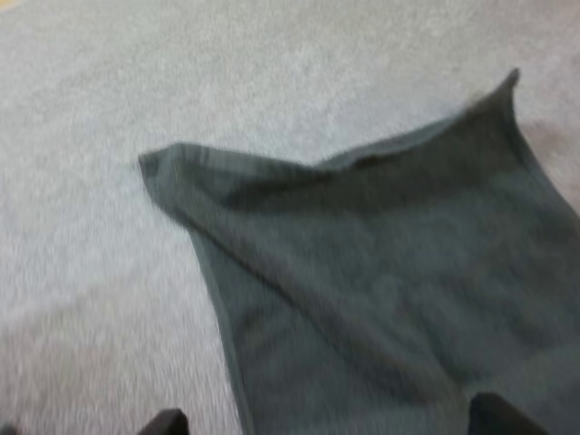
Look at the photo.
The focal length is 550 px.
- Taking point (149, 336) as the closer one, how much farther is point (308, 98) in centimetres? Reply in plain English.
- About 6.3 centimeters.
- I need to know: is point (120, 197) over 40 centimeters from the camera? Write 1 for yes and 0 for no.
- 0
- Checking: how far is point (182, 16) from my camera right now in centimetres? Reply in plain English.
- About 32.3 centimeters from the camera.
- Quick one: point (263, 329) nearer the lens than point (288, 50)? Write 1 for yes and 0 for no.
- 1
- Depth reading at point (408, 402) in centimetres? Reply in plain English.
- I'd say 26.8 centimeters.
